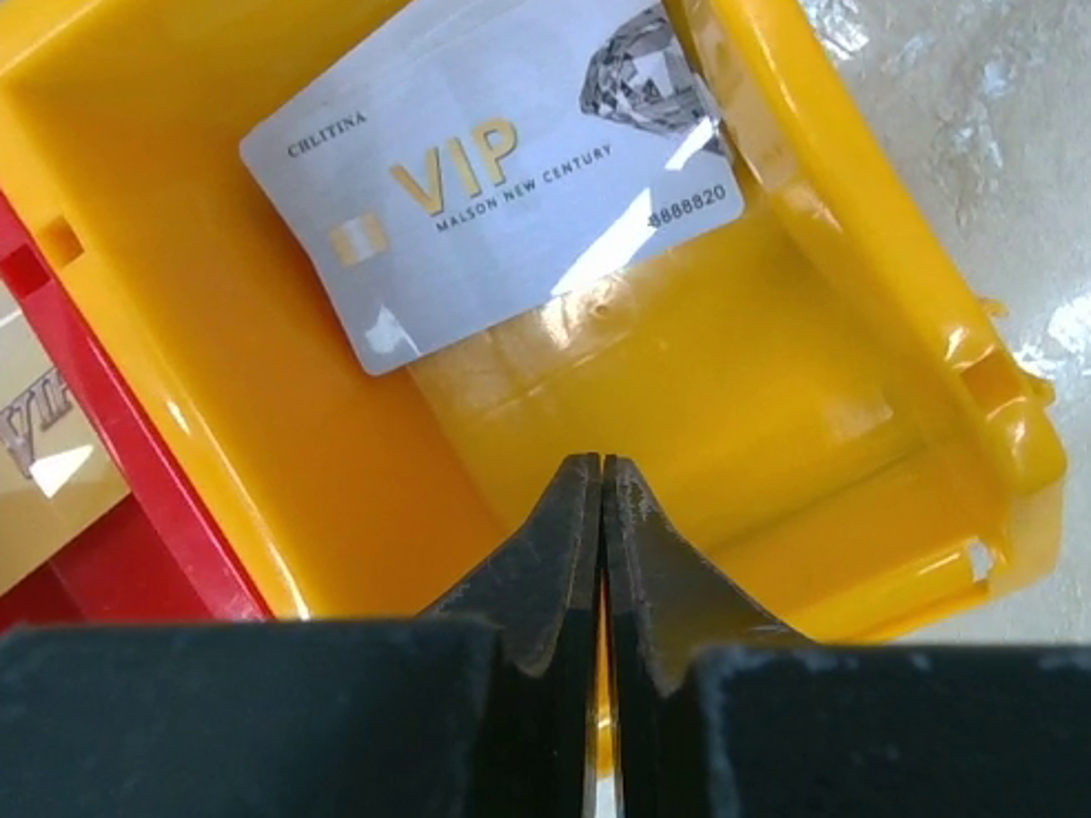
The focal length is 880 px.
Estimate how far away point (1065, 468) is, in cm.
12.6
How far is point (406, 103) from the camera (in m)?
0.172
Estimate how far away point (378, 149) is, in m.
0.174
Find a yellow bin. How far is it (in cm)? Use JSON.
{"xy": [823, 406], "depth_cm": 20.2}
